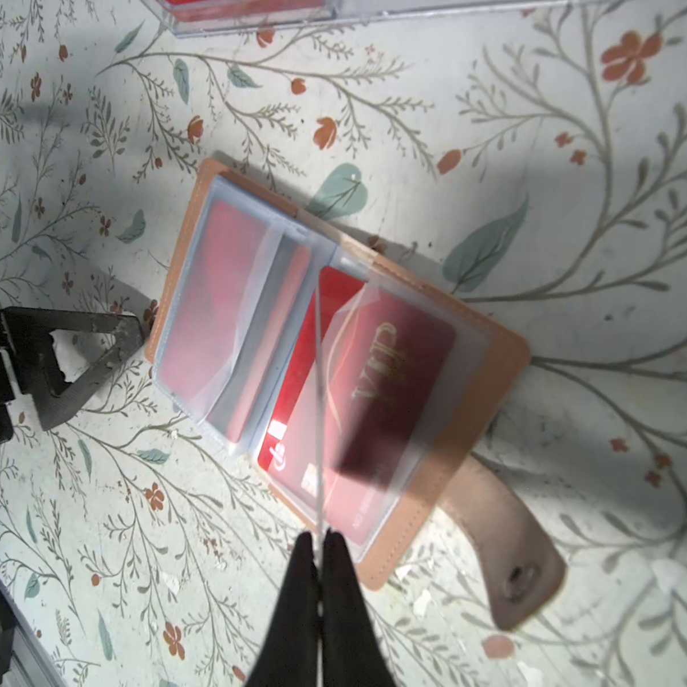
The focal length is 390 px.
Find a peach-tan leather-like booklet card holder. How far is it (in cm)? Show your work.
Position in the image: (348, 378)
Opposite edges: (298, 515), (432, 286)
Apparent size = √((432 - 298)² + (515 - 286)²) = 265 px
Physical size ≈ 10.3 cm
Depth = focal length × physical size / apparent size = 390 × 10.3 / 265 = 15.2 cm
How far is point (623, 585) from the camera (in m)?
0.110
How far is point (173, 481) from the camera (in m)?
0.211
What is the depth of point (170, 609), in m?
0.216
